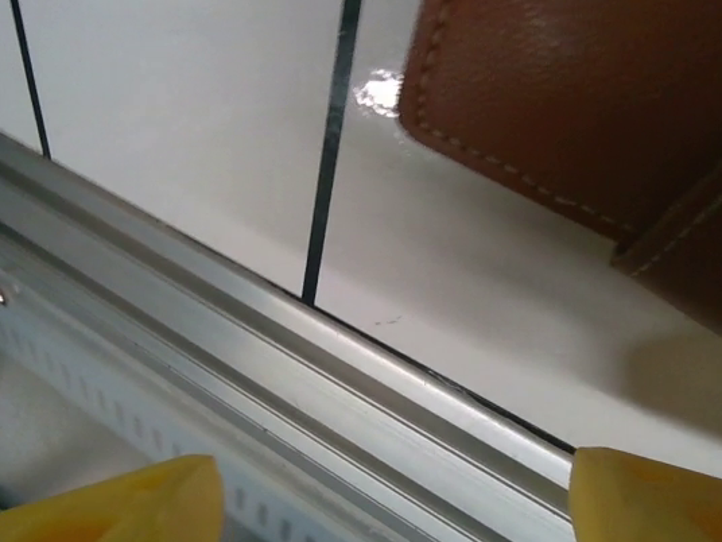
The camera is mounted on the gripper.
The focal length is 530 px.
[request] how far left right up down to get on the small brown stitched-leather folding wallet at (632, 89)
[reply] Move 3.1 cm to the right and 6.4 cm up.
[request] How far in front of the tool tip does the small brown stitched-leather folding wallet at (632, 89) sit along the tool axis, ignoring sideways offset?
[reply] 0.5 cm or so.
